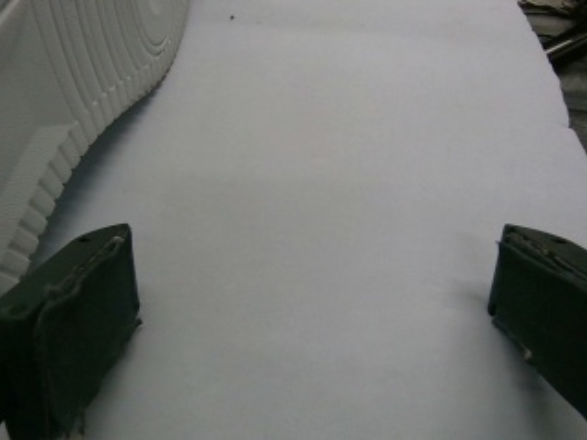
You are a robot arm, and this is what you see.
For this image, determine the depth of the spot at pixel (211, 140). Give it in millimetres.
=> about 136 millimetres
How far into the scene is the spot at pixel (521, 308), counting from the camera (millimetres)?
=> about 80 millimetres
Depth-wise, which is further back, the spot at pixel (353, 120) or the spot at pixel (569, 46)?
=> the spot at pixel (569, 46)
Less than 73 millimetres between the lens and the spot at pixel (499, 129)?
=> no
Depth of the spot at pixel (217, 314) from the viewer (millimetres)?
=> about 99 millimetres
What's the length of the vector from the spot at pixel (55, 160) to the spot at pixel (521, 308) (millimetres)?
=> about 111 millimetres
